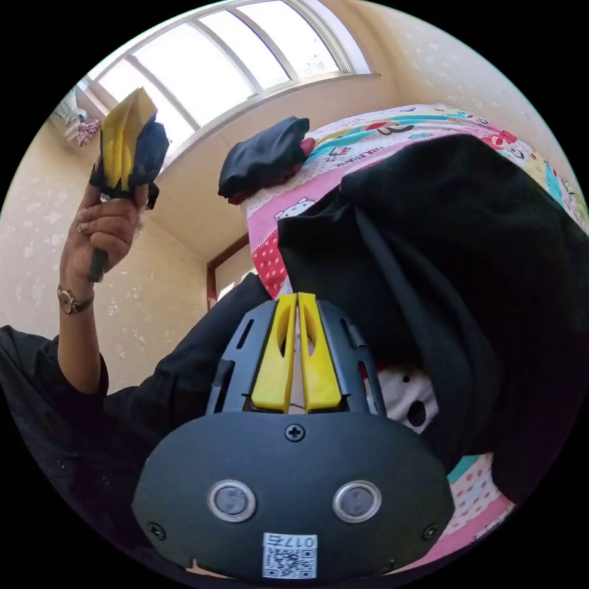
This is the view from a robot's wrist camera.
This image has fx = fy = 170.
Depth estimate for pixel x=329, y=450, please. I need it in mm. A rough figure will do. 39
Depth estimate for pixel x=335, y=424, please. I need it in mm. A rough figure will do. 45
Depth estimate for pixel x=227, y=443, please. I need it in mm. A rough figure will do. 40
Depth estimate for pixel x=324, y=434, please. I need it in mm. A rough figure will do. 43
Depth estimate for pixel x=226, y=429, please. I need it in mm. A rough figure will do. 43
Depth estimate for pixel x=235, y=421, please. I need it in mm. A rough figure will do. 46
I'd like the distance from the camera to pixel x=280, y=426. I need it in mm. A rough figure will do. 45
